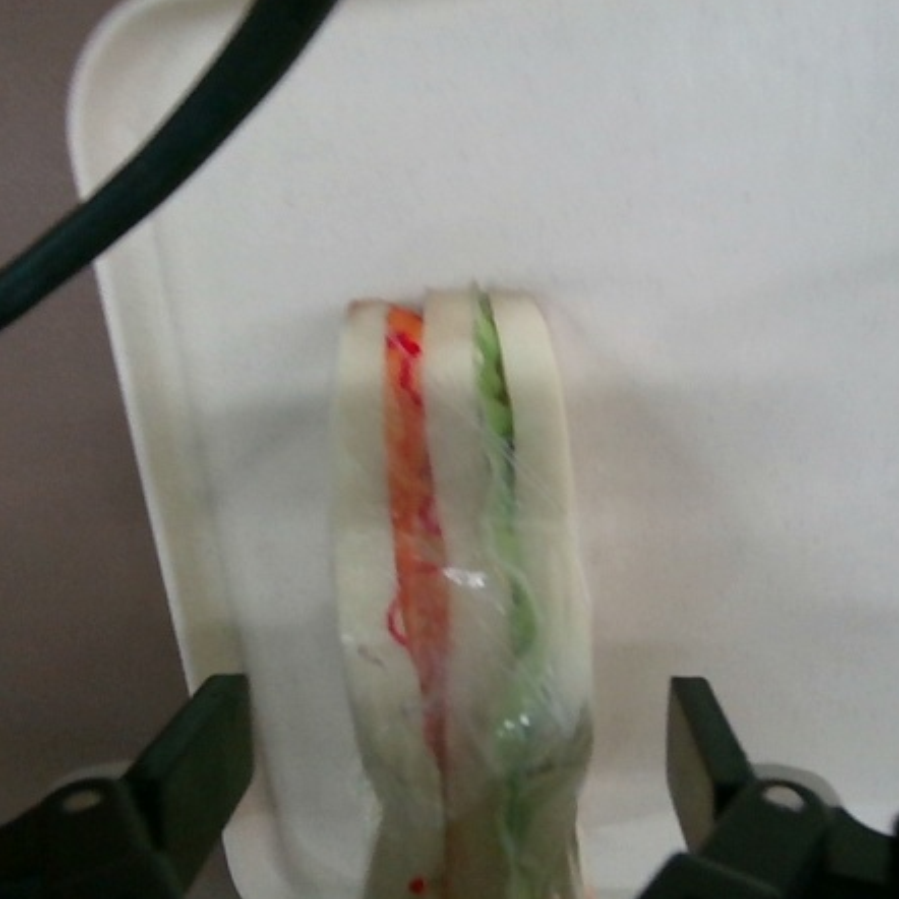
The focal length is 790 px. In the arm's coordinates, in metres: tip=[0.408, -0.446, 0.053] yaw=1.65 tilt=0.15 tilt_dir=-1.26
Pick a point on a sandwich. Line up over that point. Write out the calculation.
Sandwich: pixel (460, 637)
Spot straight below the gripper: (465, 694)
Gap right in the picture ≈ -0.001 m
Gap up in the picture ≈ 0.013 m
Picture right, in the arm's axes = (cos(yaw), sin(yaw)) = (cos(1.65), sin(1.65)) = (-0.079, 0.997)
Picture up, in the arm's axes = (-sin(yaw), cos(yaw)) = (-0.997, -0.079)
Move = gap right * picture right + gap up * picture up = -0.001 * (-0.079, 0.997) + 0.013 * (-0.997, -0.079) = (-0.013, -0.002) m
New position = tip + move = (0.408, -0.446) + (-0.013, -0.002) = (0.395, -0.448) m
Distance to move = sqrt((-0.013)^2 + (-0.002)^2) = 0.013 m
Lined up to begin with (within 0.02 m)? 0.013 < 0.02, so yes
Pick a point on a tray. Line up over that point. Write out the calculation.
Tray: pixel (251, 472)
Spot straight below the gripper: (465, 694)
Gap right in the picture ≈ -0.068 m
Gap up in the picture ≈ 0.035 m
Picture right, in the arm's axes = (cos(yaw), sin(yaw)) = (cos(1.65), sin(1.65)) = (-0.079, 0.997)
Picture up, in the arm's axes = (-sin(yaw), cos(yaw)) = (-0.997, -0.079)
Move = gap right * picture right + gap up * picture up = -0.068 * (-0.079, 0.997) + 0.035 * (-0.997, -0.079) = (-0.030, -0.071) m
New position = tip + move = (0.408, -0.446) + (-0.030, -0.071) = (0.378, -0.517) m
Distance to move = sqrt((-0.030)^2 + (-0.071)^2) = 0.077 m
Lined up to begin with (within 0.02 m)? 0.077 >= 0.02, so no
